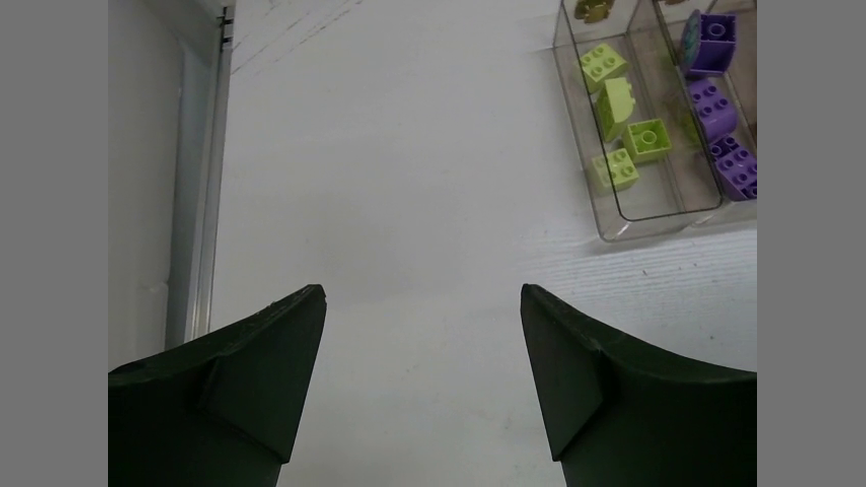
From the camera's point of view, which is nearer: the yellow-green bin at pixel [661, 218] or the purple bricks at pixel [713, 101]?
yellow-green bin
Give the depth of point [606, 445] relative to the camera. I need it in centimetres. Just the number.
7.6
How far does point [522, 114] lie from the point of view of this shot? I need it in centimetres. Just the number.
40.8
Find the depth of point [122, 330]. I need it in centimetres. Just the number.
39.3
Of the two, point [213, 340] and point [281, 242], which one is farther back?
point [281, 242]
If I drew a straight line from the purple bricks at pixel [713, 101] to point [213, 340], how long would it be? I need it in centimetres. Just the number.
43.6
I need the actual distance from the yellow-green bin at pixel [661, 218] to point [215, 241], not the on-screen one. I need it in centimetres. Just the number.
42.4
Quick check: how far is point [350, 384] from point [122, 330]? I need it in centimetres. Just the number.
24.2
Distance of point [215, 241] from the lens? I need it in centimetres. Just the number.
41.8
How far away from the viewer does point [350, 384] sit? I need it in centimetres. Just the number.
35.9
